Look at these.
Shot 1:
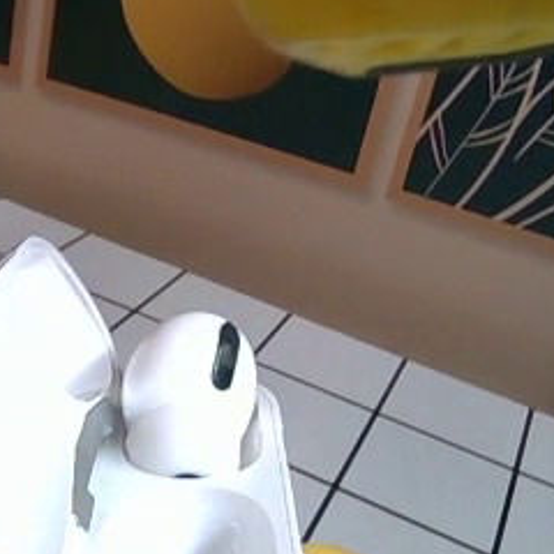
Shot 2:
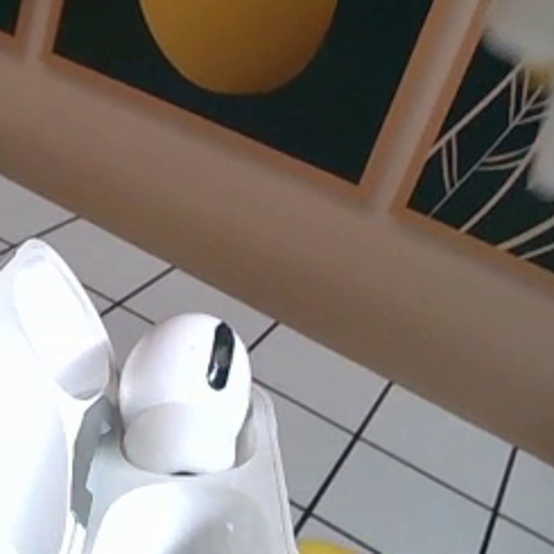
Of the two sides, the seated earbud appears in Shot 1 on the left.
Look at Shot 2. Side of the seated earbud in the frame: left.
